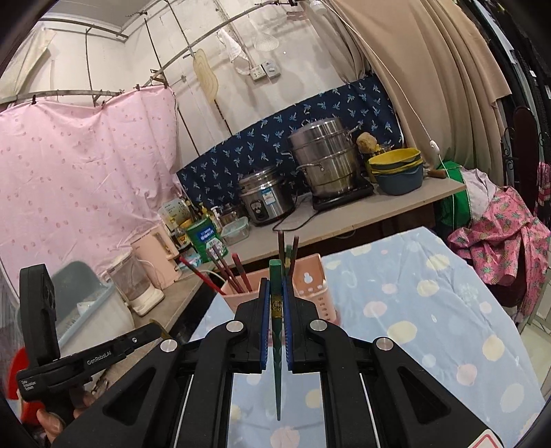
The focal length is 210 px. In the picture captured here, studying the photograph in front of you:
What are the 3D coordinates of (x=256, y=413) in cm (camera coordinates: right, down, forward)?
(-3.4, 29.8, 25.6)

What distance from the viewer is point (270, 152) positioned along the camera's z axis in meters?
1.198

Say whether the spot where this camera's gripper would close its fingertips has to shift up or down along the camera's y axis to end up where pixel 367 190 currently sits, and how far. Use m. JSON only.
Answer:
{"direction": "up", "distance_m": 0.210}

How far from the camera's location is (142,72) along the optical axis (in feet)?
3.601

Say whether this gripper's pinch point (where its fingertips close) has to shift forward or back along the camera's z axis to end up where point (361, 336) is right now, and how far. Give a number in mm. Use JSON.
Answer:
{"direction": "forward", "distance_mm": 197}

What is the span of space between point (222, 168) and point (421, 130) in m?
1.209

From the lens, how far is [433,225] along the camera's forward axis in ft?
2.446

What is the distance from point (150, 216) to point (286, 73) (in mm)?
1206

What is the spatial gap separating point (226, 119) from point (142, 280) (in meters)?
1.098

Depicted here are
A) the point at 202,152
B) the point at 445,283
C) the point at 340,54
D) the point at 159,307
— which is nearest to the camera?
the point at 445,283

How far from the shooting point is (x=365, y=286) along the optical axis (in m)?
0.439

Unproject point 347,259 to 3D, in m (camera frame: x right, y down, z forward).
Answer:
(0.196, 0.077, 0.564)

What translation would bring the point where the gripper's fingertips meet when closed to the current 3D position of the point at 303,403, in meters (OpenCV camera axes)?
(0.040, 0.230, 0.122)

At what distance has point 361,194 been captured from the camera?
0.856m

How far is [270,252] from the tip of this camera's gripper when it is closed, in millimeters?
653

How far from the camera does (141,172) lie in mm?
1049

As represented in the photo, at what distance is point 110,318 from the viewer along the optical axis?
1.447 feet

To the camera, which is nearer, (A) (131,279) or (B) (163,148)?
(A) (131,279)

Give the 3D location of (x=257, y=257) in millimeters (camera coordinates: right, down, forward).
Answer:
(-72, 95, 796)

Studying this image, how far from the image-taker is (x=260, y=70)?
3.457 ft

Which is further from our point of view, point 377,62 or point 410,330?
point 377,62

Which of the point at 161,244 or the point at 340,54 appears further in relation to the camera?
the point at 340,54

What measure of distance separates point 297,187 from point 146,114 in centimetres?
111.2

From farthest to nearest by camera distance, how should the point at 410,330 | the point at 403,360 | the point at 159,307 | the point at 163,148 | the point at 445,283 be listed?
the point at 163,148, the point at 159,307, the point at 445,283, the point at 410,330, the point at 403,360

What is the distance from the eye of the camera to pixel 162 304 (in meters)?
0.676

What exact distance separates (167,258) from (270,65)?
4.085 ft

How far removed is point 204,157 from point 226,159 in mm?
160
